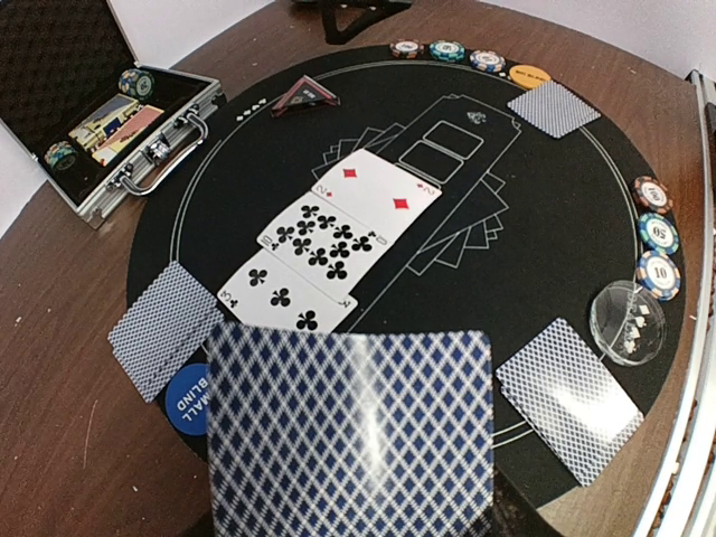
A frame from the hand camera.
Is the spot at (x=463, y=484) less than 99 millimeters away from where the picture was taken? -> yes
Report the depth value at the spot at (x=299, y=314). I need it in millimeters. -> 243
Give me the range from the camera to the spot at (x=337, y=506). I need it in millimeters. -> 63
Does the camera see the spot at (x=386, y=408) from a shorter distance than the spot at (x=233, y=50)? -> yes
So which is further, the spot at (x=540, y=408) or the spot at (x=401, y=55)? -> spot at (x=401, y=55)
